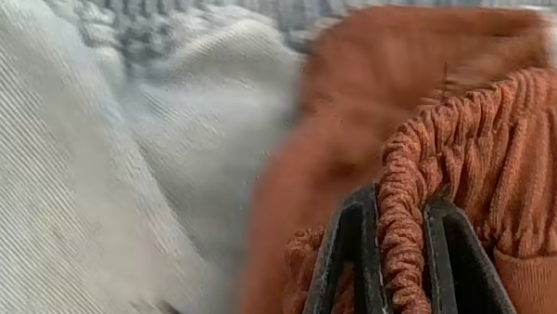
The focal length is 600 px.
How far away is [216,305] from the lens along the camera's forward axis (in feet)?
0.529

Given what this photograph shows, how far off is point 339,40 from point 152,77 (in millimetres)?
56

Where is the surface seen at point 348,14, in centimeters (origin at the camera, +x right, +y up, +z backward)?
(2.3, 4.5, -20.0)

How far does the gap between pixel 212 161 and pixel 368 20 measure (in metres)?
0.062

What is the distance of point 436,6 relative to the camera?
0.614ft

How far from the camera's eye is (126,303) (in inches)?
6.89

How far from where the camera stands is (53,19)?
15.9 centimetres

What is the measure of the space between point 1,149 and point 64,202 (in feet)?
0.064

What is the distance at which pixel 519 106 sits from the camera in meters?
0.143

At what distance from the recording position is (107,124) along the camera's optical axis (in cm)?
15.7

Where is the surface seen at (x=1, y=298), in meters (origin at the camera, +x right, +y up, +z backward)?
(-0.074, -0.039, -0.168)

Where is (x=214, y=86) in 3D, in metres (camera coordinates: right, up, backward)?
(-0.018, 0.020, -0.183)

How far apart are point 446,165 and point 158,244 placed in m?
0.077

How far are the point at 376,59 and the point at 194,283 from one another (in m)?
0.082

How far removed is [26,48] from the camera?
0.508ft

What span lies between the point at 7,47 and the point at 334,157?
0.271 feet

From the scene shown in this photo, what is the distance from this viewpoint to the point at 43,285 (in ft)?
0.565

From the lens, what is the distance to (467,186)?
0.138 meters
